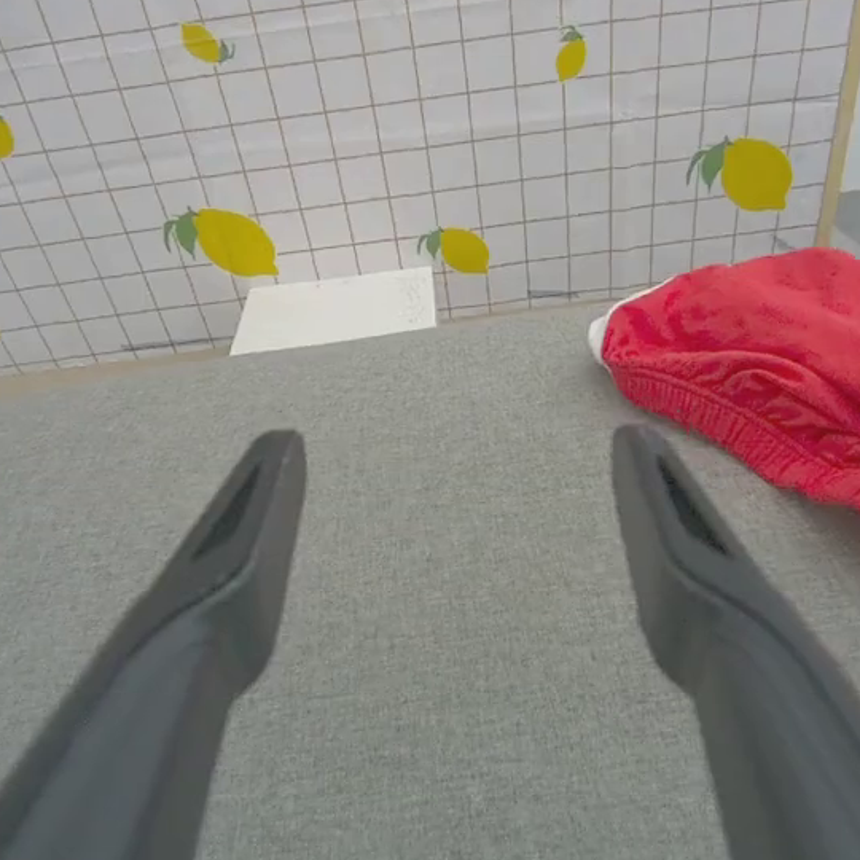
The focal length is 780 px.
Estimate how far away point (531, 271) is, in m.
0.91
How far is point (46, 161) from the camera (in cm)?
80.2
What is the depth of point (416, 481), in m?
0.30
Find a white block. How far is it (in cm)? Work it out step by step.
Pixel: (341, 309)
Endpoints: (240, 321), (434, 298)
Apparent size = √((434 − 240)² + (321 − 298)²) = 195 px
True size ≈ 21.7 cm
Distance = focal length × true size ÷ apparent size = 780 × 21.7 ÷ 195 = 86.8 cm
